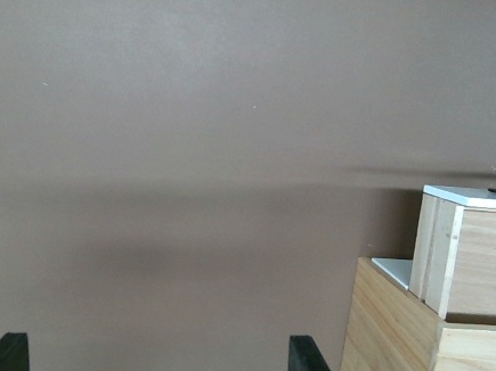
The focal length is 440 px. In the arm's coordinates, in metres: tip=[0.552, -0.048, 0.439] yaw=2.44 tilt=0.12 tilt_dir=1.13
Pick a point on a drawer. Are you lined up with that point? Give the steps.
Drawer: at (493, 265)
Going straight down, the gripper lands at: (169, 156)
Gap right in the picture ≈ 0.339 m
Gap up in the picture ≈ -0.099 m
Picture right, in the arm's axes = (cos(yaw), sin(yaw)) = (cos(2.44), sin(2.44)) = (-0.764, 0.645)
Picture up, in the arm's axes = (-sin(yaw), cos(yaw)) = (-0.645, -0.764)
Move = gap right * picture right + gap up * picture up = 0.339 * (-0.764, 0.645) + (-0.099) * (-0.645, -0.764) = (-0.195, 0.294) m
Goal = tip + move = (0.552, -0.048) + (-0.195, 0.294) = (0.357, 0.246) m
Distance to move = sqrt((-0.195)^2 + 0.294^2) = 0.353 m
Lined up (within 0.02 m)? 0.353 >= 0.02, so no
